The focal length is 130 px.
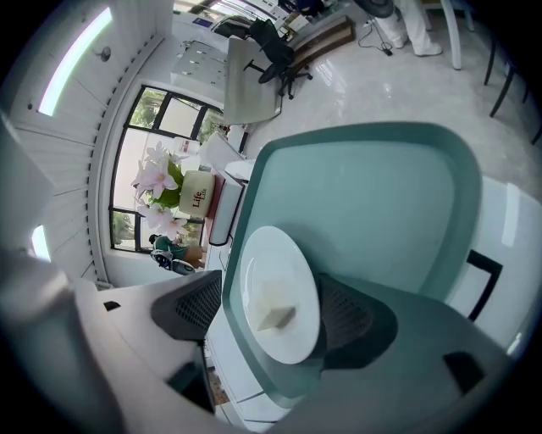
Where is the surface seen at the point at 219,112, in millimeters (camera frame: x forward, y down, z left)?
(2363, -2310, 1134)

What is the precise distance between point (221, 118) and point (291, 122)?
6.669 feet

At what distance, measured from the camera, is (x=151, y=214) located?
0.667 ft

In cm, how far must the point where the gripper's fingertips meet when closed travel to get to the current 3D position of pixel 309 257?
4.8

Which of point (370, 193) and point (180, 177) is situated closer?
point (370, 193)

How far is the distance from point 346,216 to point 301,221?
0.162 feet

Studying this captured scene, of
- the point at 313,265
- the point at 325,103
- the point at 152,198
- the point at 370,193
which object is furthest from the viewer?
the point at 325,103

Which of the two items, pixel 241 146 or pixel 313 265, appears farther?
pixel 241 146

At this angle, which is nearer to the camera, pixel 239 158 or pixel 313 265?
pixel 313 265

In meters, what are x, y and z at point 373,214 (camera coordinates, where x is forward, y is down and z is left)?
(0.077, 0.001, -0.075)

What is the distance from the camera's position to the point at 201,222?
286.5cm

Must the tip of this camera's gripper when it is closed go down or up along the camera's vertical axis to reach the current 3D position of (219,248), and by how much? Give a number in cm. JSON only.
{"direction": "down", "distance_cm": 5.1}

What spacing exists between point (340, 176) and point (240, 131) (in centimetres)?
292.1

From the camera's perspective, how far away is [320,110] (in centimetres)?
106.3

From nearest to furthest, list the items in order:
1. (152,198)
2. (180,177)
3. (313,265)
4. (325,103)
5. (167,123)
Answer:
(313,265), (152,198), (180,177), (325,103), (167,123)

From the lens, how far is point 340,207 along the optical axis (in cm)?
9.9

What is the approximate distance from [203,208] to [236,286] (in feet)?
0.664

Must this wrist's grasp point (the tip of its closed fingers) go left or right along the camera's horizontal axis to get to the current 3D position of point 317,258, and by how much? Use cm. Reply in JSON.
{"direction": "right", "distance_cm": 5.1}

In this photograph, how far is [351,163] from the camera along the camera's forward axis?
0.094 metres

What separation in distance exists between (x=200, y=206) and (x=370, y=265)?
0.339 metres

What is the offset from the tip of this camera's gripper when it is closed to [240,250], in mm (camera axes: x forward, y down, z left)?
(132, 19, 48)

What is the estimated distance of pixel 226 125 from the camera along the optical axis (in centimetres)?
185.3

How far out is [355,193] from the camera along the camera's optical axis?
0.090m

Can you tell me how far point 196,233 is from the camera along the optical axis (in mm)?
2852

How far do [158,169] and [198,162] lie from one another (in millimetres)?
2900

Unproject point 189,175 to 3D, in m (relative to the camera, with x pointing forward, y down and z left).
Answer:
(0.273, -0.091, 0.194)

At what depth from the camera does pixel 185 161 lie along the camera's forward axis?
2.352 meters
